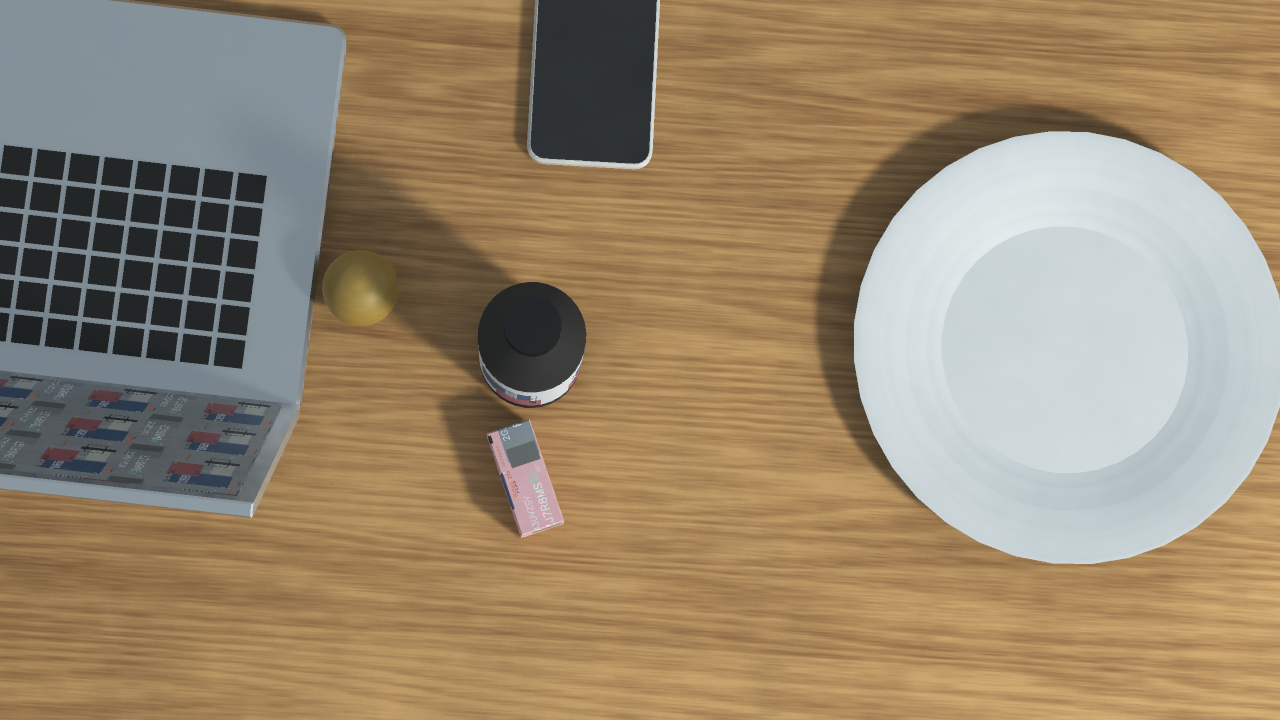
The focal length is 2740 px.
Q1. Give me the direct distance from the box at <525, 478> to the bottle at <531, 344>.
A1. Around 0.13 m

Q2. Tell me how far into the scene the ball at <360, 288> sits, measured from the camera.
A2. Around 1.52 m

Q3. Along the viewing direction, how far away is the bottle at <531, 344>?
A3. Around 1.42 m

Q4. How much distance lies between the ball at <360, 288> and the plate at <1069, 347>, point to point?
A4. Around 0.41 m

Q5. How far is the surface at <1122, 300> to the surface at <153, 371>?
A5. Around 0.55 m

